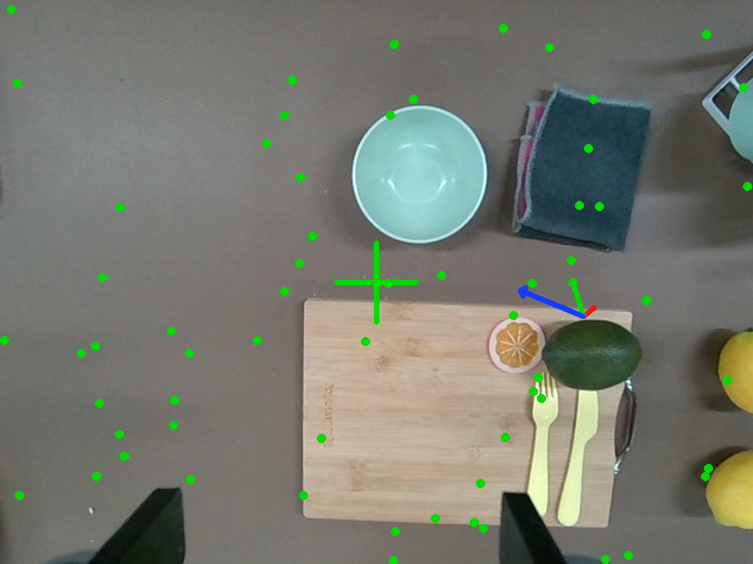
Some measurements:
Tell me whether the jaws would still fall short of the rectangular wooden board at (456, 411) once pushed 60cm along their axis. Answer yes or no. No.
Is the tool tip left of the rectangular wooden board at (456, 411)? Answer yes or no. Yes.
